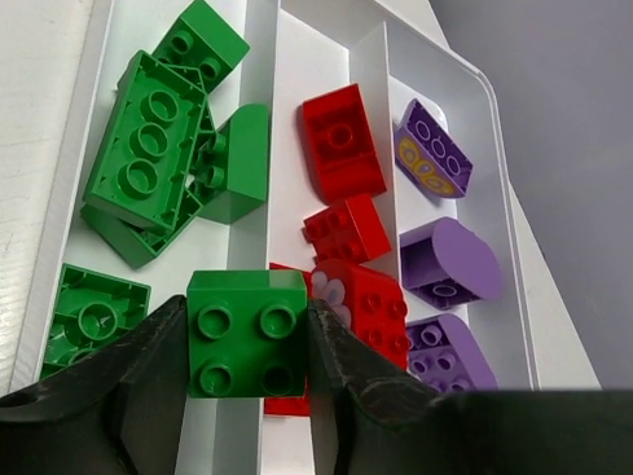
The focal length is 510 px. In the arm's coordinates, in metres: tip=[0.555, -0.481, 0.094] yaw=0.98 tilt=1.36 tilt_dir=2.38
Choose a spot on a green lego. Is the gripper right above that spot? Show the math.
Green lego: pixel (247, 315)
Going straight down, the gripper lands at: (247, 309)
Offset right in the image ≈ -0.007 m
Offset up in the image ≈ -0.005 m
Image right, in the arm's axes = (cos(yaw), sin(yaw)) = (cos(0.98), sin(0.98)) = (0.557, 0.830)
Image up, in the arm's axes = (-sin(yaw), cos(yaw)) = (-0.830, 0.557)
Move = offset right × image right + offset up × image up = -0.007 × (0.557, 0.830) + (-0.005) × (-0.830, 0.557) = (0.000, -0.009) m
Goal = tip + move = (0.555, -0.481) + (0.000, -0.009) = (0.555, -0.490) m
Distance to move = √(0.000² + (-0.009)²) = 0.009 m
Lined up (within 0.02 m)? 0.009 < 0.02, so yes
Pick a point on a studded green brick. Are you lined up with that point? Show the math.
Studded green brick: pixel (136, 246)
Going straight down, the gripper lands at: (247, 309)
Offset right in the image ≈ -0.017 m
Offset up in the image ≈ 0.033 m
Image right, in the arm's axes = (cos(yaw), sin(yaw)) = (cos(0.98), sin(0.98)) = (0.557, 0.830)
Image up, in the arm's axes = (-sin(yaw), cos(yaw)) = (-0.830, 0.557)
Move = offset right × image right + offset up × image up = -0.017 × (0.557, 0.830) + 0.033 × (-0.830, 0.557) = (-0.037, 0.004) m
Goal = tip + move = (0.555, -0.481) + (-0.037, 0.004) = (0.518, -0.477) m
Distance to move = √((-0.037)² + 0.004²) = 0.037 m
Lined up (within 0.02 m)? 0.037 ≥ 0.02, so no
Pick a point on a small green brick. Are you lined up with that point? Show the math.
Small green brick: pixel (144, 157)
Going straight down, the gripper lands at: (247, 309)
Offset right in the image ≈ -0.025 m
Offset up in the image ≈ 0.062 m
Image right, in the arm's axes = (cos(yaw), sin(yaw)) = (cos(0.98), sin(0.98)) = (0.557, 0.830)
Image up, in the arm's axes = (-sin(yaw), cos(yaw)) = (-0.830, 0.557)
Move = offset right × image right + offset up × image up = -0.025 × (0.557, 0.830) + 0.062 × (-0.830, 0.557) = (-0.065, 0.014) m
Goal = tip + move = (0.555, -0.481) + (-0.065, 0.014) = (0.490, -0.467) m
Distance to move = √((-0.065)² + 0.014²) = 0.066 m
Lined up (within 0.02 m)? 0.066 ≥ 0.02, so no
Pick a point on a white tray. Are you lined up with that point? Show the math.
White tray: pixel (320, 36)
Going straight down, the gripper lands at: (247, 309)
Offset right in the image ≈ 0.088 m
Offset up in the image ≈ 0.210 m
Image right, in the arm's axes = (cos(yaw), sin(yaw)) = (cos(0.98), sin(0.98)) = (0.557, 0.830)
Image up, in the arm's axes = (-sin(yaw), cos(yaw)) = (-0.830, 0.557)
Move = offset right × image right + offset up × image up = 0.088 × (0.557, 0.830) + 0.210 × (-0.830, 0.557) = (-0.125, 0.190) m
Goal = tip + move = (0.555, -0.481) + (-0.125, 0.190) = (0.430, -0.291) m
Distance to move = √((-0.125)² + 0.190²) = 0.227 m
Lined up (within 0.02 m)? 0.227 ≥ 0.02, so no
